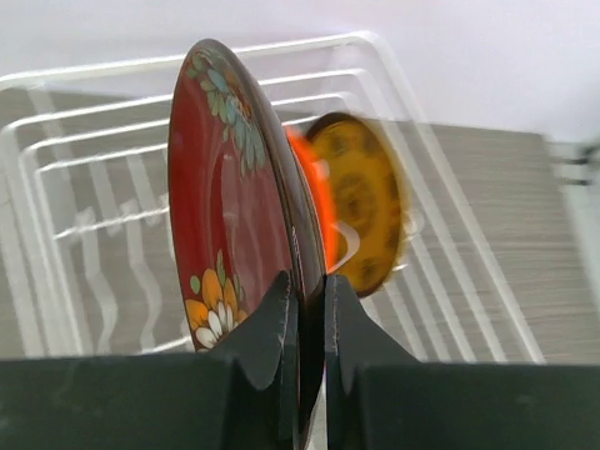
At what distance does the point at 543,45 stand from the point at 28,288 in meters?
0.499

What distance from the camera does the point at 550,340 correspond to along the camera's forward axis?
1.594 ft

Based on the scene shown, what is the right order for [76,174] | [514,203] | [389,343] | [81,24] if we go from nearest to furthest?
[389,343], [81,24], [76,174], [514,203]

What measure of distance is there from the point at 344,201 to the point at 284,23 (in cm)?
15.7

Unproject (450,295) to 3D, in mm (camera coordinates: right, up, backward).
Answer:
(149, -70, -478)

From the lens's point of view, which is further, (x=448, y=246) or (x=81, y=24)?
(x=448, y=246)

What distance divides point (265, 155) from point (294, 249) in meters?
0.028

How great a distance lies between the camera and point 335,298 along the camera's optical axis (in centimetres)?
12.0

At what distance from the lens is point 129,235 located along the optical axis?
0.428 meters

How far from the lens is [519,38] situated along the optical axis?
1.440 feet

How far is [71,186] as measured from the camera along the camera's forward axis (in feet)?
1.418

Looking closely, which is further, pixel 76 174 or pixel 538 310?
pixel 538 310

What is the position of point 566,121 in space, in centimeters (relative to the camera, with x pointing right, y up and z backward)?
(32.6, 12.6, -57.8)

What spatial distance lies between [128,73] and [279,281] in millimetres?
382

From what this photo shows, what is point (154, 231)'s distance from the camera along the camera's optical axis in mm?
434

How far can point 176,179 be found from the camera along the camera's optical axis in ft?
0.742

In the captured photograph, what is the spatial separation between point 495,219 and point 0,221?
47.5cm

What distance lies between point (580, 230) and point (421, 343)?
26.5 centimetres

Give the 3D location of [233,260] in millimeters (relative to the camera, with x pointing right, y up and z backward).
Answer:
(-27, -15, -201)

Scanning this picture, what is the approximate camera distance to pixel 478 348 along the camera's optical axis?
1.518 feet

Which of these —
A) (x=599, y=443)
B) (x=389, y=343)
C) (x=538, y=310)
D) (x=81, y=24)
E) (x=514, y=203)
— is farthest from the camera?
(x=514, y=203)

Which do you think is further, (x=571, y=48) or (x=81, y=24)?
(x=571, y=48)

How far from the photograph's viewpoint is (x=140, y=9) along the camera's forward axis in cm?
38.3
